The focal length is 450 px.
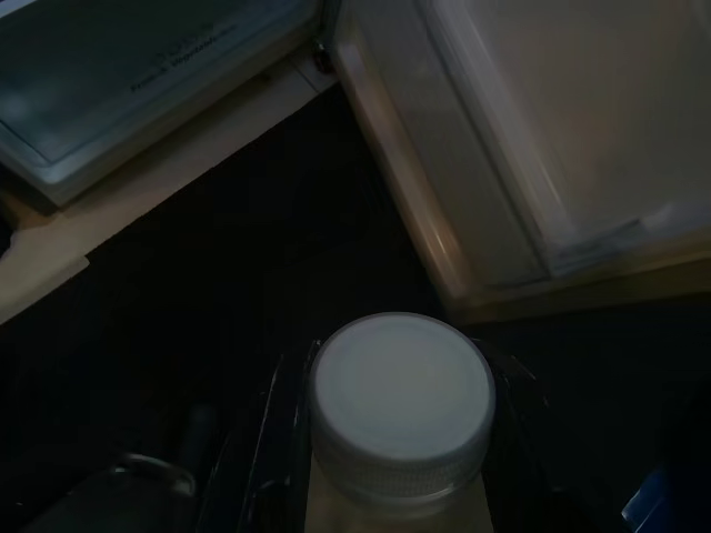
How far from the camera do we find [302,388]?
83 mm

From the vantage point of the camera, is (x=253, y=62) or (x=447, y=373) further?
(x=253, y=62)

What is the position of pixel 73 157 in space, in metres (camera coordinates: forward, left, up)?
(0.481, 0.299, 0.113)

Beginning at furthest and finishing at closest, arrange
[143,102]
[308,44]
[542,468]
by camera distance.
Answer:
[308,44] > [143,102] > [542,468]

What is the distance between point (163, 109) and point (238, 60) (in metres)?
0.099

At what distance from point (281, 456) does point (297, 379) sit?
1.8 cm

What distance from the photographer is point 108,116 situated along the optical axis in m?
0.467

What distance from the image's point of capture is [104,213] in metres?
0.540

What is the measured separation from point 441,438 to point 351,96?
1.672 feet

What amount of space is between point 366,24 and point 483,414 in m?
0.519

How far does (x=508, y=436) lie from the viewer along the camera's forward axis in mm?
76

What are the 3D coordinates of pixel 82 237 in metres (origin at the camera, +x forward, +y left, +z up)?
(0.531, 0.320, 0.030)

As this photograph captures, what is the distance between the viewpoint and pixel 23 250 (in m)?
0.516

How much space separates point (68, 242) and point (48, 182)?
3.08 inches

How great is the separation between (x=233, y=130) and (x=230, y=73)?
0.088m

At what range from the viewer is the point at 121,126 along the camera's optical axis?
1.581ft

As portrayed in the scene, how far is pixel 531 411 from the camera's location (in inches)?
3.00

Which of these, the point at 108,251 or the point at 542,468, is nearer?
the point at 542,468

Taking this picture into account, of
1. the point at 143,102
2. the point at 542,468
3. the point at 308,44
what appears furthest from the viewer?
the point at 308,44

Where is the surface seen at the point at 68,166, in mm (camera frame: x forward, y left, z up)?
(481, 304, 103)

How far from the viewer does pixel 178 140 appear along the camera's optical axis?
57.2 cm

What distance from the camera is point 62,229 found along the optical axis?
20.80 inches

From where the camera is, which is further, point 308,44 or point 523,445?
point 308,44
